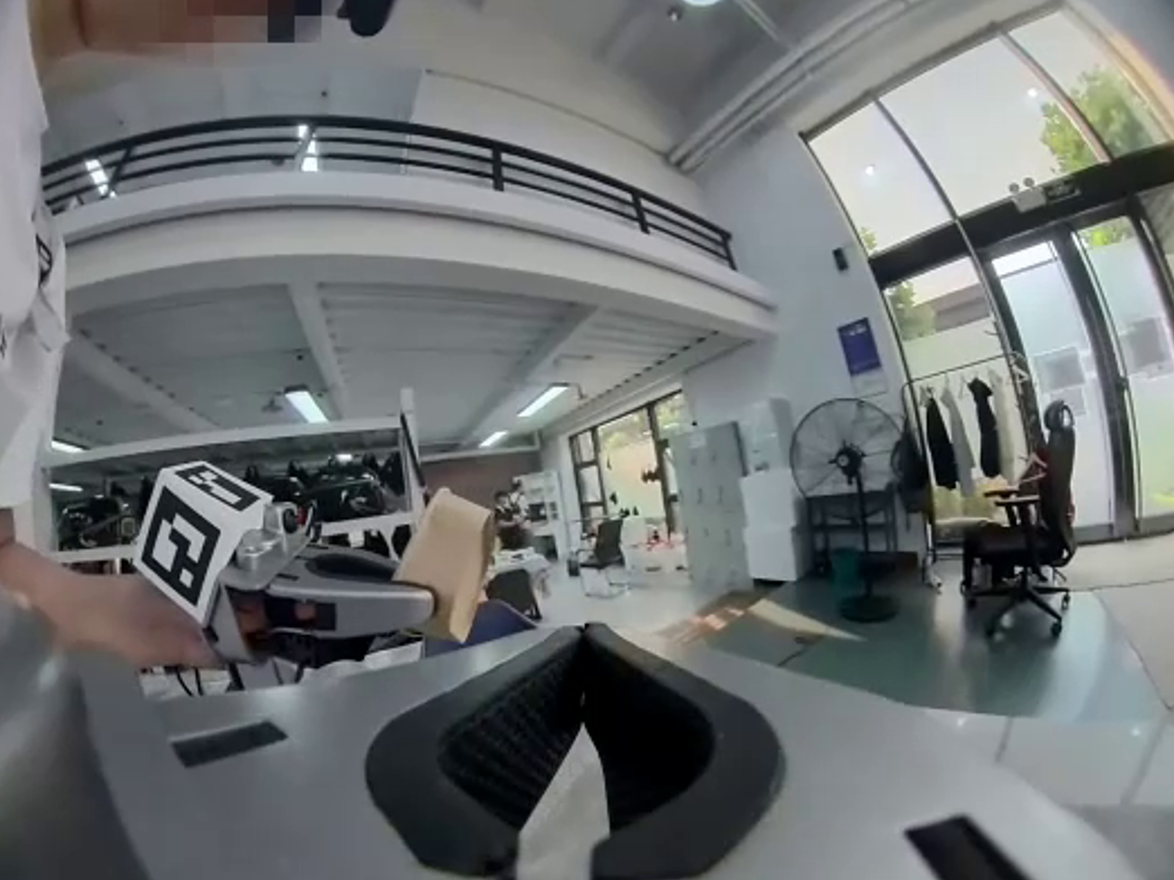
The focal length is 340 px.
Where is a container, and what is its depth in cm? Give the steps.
Position in the image: (446, 548)
Endpoints: (408, 547), (487, 582)
Apparent span = sqrt((487 - 408)^2 + (582 - 547)^2) = 86 px
Actual span: about 6.0 cm
Distance = focal length * actual span / apparent span = 340 * 6.0 / 86 = 23.7 cm
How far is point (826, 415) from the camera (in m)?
2.020
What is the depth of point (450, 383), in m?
3.767
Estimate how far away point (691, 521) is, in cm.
368.7
